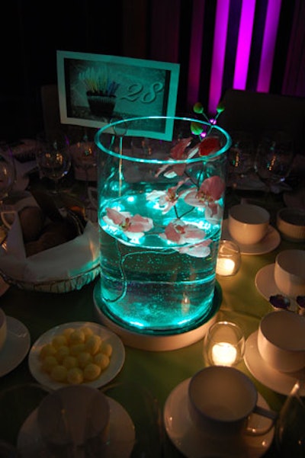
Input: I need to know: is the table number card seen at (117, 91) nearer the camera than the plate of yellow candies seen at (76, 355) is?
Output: No.
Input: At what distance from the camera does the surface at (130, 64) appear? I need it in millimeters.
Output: Approx. 1014 mm.
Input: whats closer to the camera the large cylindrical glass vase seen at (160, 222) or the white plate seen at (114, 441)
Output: The white plate.
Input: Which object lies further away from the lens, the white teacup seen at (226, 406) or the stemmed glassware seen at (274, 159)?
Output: The stemmed glassware.
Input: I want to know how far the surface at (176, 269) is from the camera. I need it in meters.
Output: Approx. 0.949 m.
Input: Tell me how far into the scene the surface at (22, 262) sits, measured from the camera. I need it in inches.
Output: Approx. 38.5 in.
